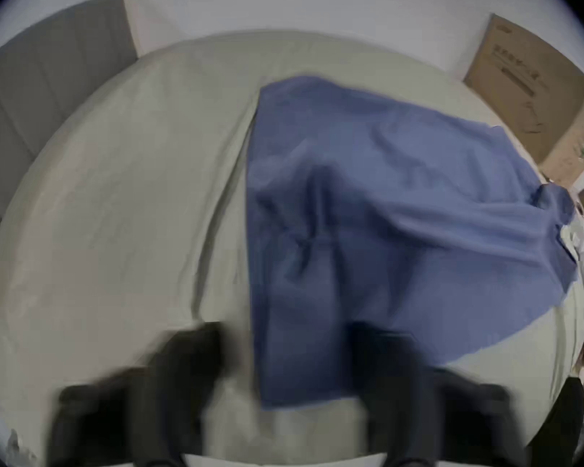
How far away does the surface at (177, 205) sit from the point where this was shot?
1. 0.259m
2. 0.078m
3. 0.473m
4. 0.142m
4
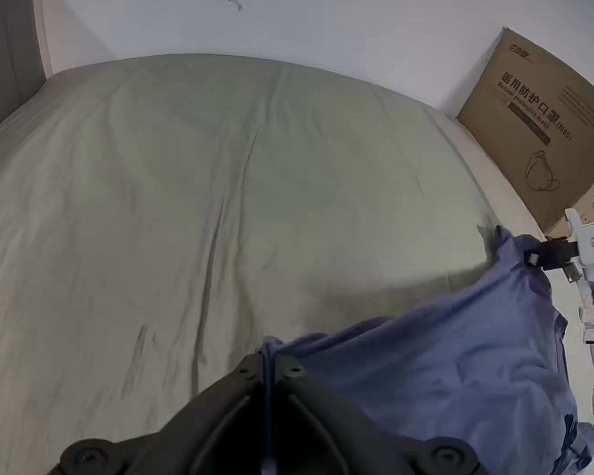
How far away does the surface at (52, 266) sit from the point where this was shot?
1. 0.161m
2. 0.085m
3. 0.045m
1
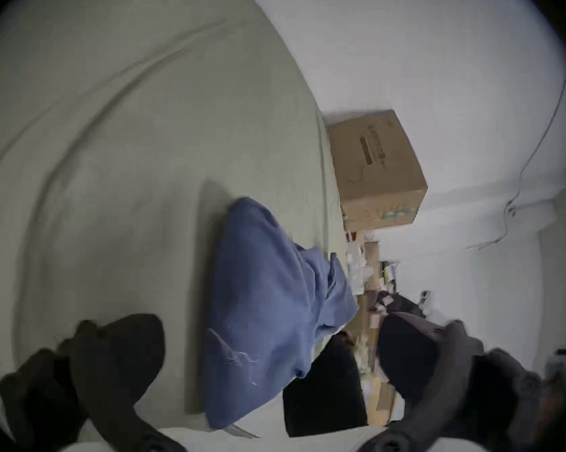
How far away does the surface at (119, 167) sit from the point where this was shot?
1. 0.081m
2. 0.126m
1
